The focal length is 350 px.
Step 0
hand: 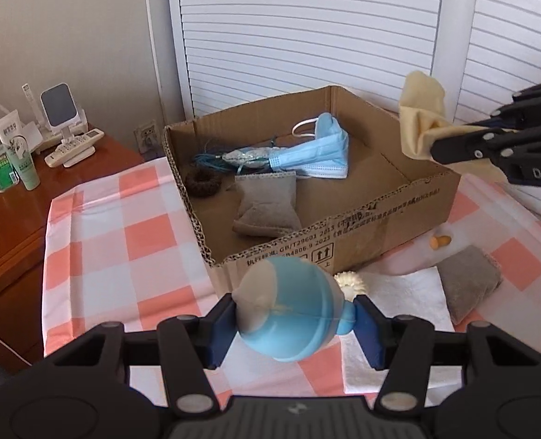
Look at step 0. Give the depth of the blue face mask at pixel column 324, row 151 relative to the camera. Roughly 355 mm.
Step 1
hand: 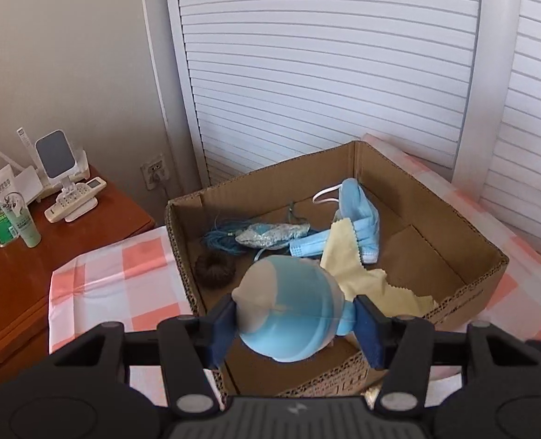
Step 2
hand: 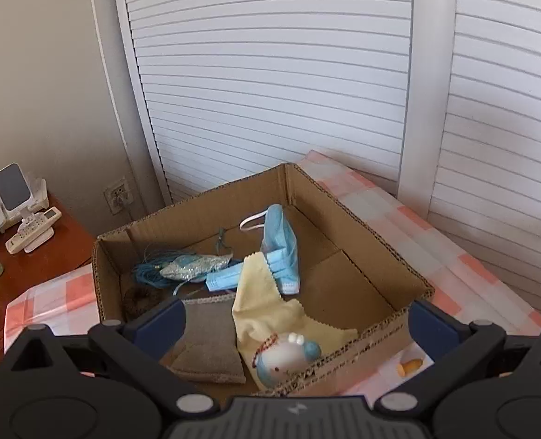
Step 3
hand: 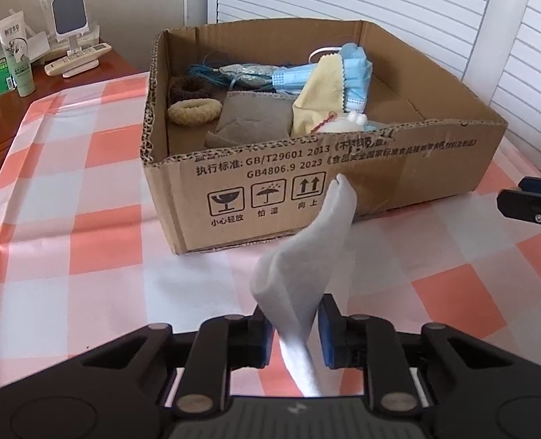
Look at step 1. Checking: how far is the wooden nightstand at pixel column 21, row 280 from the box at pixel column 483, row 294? Roughly 624 mm.
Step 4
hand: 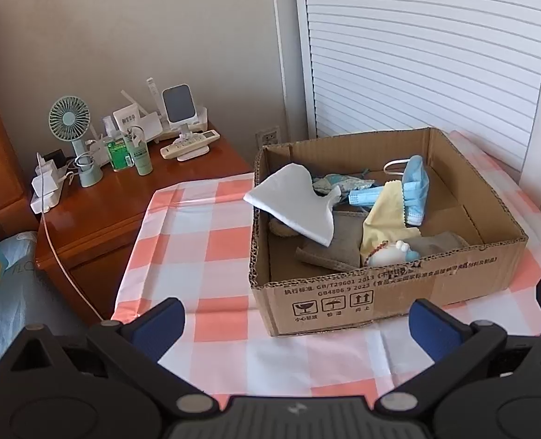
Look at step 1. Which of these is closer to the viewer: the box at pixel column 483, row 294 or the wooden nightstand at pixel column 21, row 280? The box.
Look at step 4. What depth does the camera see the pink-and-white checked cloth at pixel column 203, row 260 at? Roughly 402 mm.
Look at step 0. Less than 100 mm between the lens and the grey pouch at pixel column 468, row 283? No.
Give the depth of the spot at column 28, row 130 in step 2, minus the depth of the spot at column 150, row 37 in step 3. -146 mm.
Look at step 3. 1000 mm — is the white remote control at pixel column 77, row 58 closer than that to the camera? Yes.
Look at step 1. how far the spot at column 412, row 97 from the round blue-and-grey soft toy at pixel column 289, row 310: Roughly 466 mm.
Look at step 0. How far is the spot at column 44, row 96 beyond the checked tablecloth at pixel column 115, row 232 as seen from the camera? Roughly 170 mm.
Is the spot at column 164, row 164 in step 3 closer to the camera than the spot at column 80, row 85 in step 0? Yes.
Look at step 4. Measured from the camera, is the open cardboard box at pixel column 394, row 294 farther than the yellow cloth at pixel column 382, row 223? No.
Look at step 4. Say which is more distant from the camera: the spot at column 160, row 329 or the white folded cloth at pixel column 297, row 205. The white folded cloth at pixel column 297, row 205.
